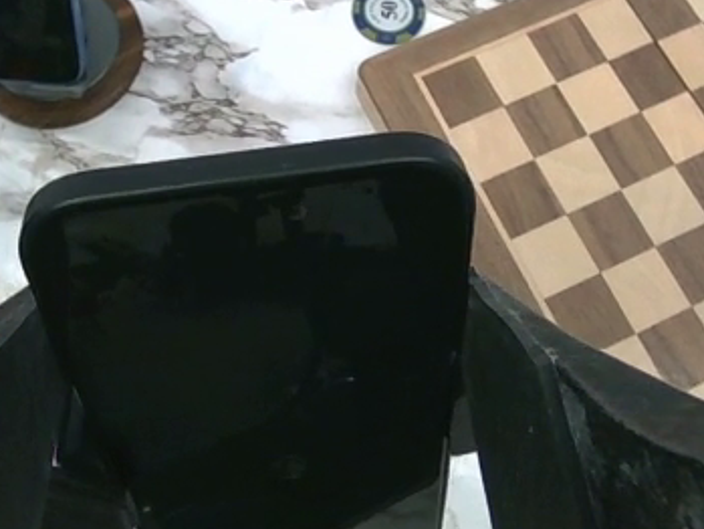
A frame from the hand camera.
Report the depth difference of the poker chip at [392, 11] with respect to the black phone at [257, 350]. I need it in cm. Just the number.
28.7

How far away does the surface at [630, 247] sit from the point where this was shot, in cm? Just the number.
37.4

What is the Euclidean distance between the poker chip at [392, 11] and the black phone at [257, 350], in cm? Just the number.
32.8

Which is closer to where the photo was taken from, the surface at [602, 435] or the surface at [349, 87]?
surface at [602, 435]

Figure out whether the surface at [200, 441] or the surface at [416, 128] is nearer the camera.
surface at [200, 441]

